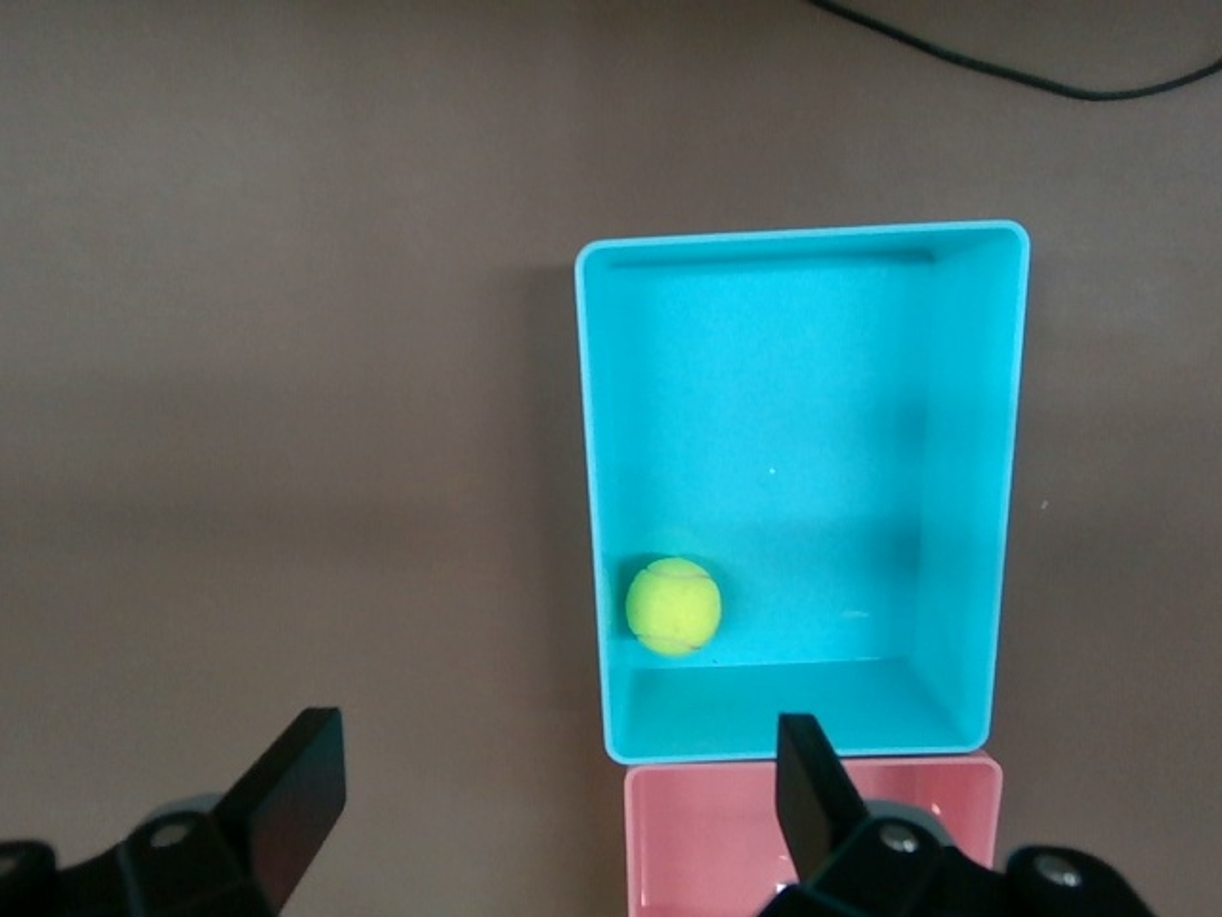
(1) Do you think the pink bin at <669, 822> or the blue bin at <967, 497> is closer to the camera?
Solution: the blue bin
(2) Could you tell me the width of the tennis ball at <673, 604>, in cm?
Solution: 6.6cm
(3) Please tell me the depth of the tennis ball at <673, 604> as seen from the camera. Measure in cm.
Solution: 48.8cm
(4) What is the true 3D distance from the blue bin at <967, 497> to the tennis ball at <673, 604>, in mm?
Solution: 197mm
